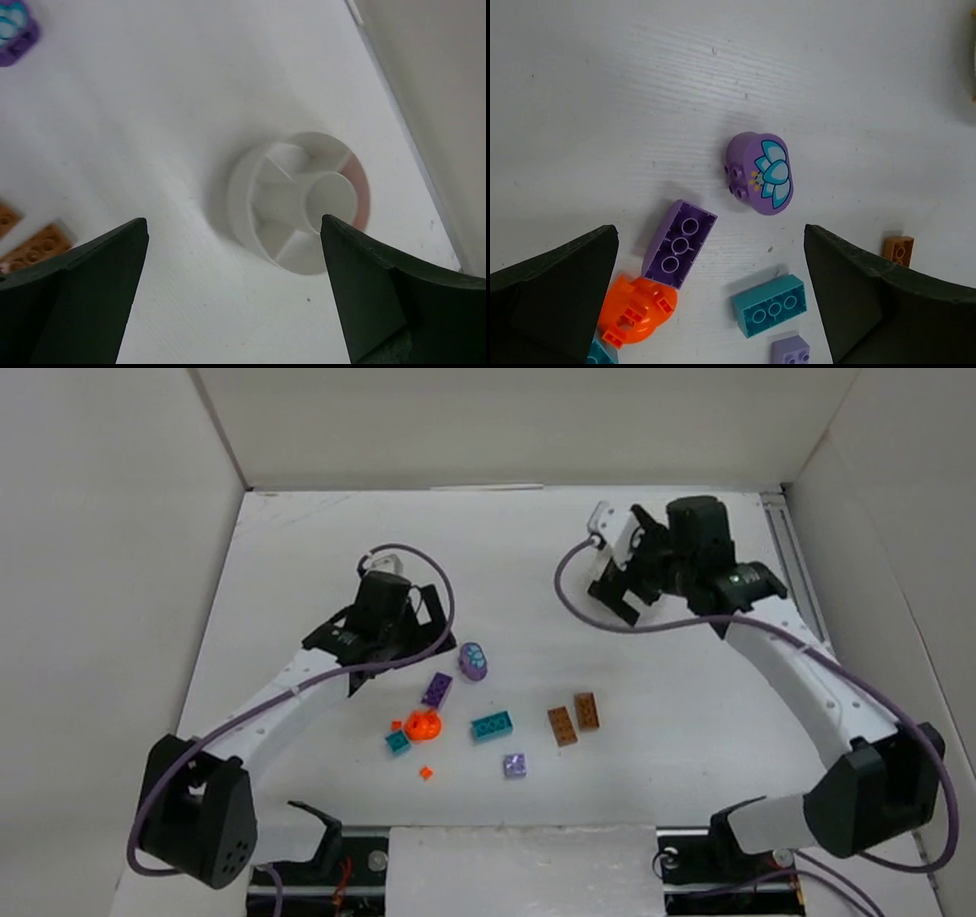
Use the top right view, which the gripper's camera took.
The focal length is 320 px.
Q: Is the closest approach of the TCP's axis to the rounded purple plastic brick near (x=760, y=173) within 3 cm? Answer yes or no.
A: no
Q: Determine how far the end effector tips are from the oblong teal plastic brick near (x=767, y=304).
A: 16 cm
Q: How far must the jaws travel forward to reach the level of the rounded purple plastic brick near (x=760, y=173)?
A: 8 cm
